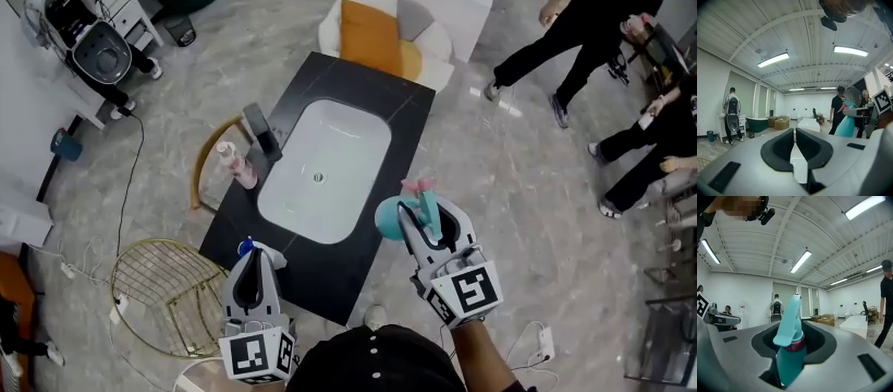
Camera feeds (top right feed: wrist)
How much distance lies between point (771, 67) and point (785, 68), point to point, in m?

The distance is about 0.612 metres.

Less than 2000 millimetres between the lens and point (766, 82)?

no

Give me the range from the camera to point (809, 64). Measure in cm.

About 210.5 centimetres from the camera.

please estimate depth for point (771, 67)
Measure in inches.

Approximately 89.0 inches.

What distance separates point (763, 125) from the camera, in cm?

Point (763, 125) sits about 237.3 centimetres away.

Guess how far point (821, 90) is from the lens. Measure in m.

The depth is 4.476 metres.

